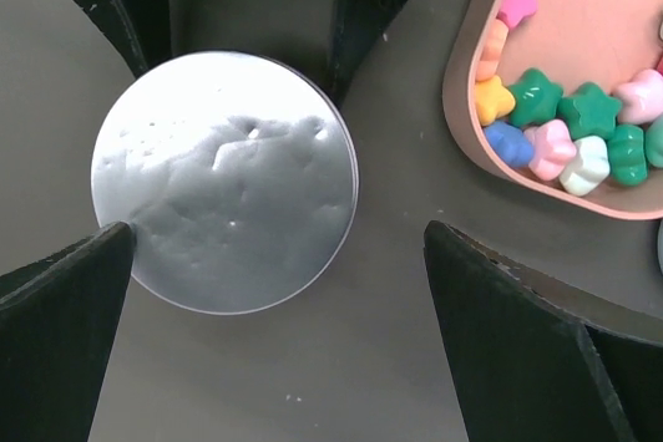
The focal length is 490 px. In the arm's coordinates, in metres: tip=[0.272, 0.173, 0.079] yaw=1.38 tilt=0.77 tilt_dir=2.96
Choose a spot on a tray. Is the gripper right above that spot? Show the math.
Tray: pixel (457, 76)
Going straight down, the gripper lands at: (276, 239)
Gap right in the picture ≈ 0.066 m
Gap up in the picture ≈ 0.053 m
Picture right, in the arm's axes = (cos(yaw), sin(yaw)) = (cos(1.38), sin(1.38)) = (0.190, 0.982)
Picture up, in the arm's axes = (-sin(yaw), cos(yaw)) = (-0.982, 0.190)
Move = gap right × picture right + gap up × picture up = 0.066 × (0.190, 0.982) + 0.053 × (-0.982, 0.190) = (-0.040, 0.075) m
Goal = tip + move = (0.272, 0.173) + (-0.040, 0.075) = (0.232, 0.248) m
Length of the move = √((-0.040)² + 0.075²) = 0.085 m
Lined up (within 0.02 m)? 0.085 ≥ 0.02, so no
